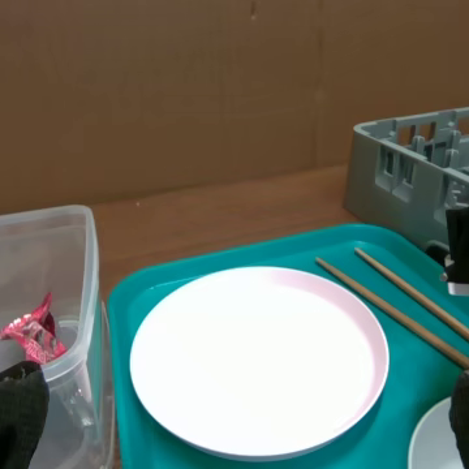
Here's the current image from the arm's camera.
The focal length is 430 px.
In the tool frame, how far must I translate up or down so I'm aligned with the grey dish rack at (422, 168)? Down 0.049 m
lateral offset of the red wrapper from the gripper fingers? Left 0.151 m
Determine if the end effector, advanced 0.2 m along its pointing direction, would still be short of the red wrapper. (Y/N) N
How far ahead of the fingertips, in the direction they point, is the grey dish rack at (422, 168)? 0.327 m
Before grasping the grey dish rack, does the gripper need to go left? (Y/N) N
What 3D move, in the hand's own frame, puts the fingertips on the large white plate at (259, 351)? Right 0.007 m; down 0.149 m; forward 0.182 m
